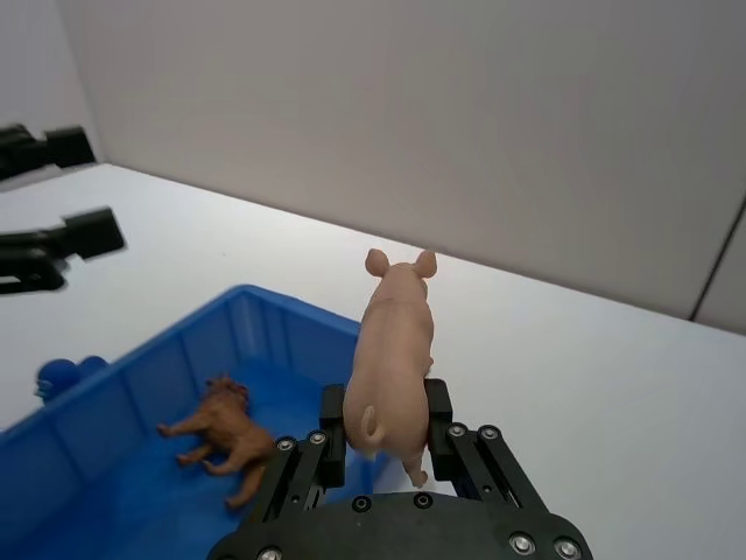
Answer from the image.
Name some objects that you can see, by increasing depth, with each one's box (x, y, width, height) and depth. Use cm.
1. blue plastic bin: [0, 286, 385, 274], 29.5 cm
2. brown toy lion: [157, 374, 117, 135], 31.0 cm
3. blue toy: [35, 356, 73, 48], 33.0 cm

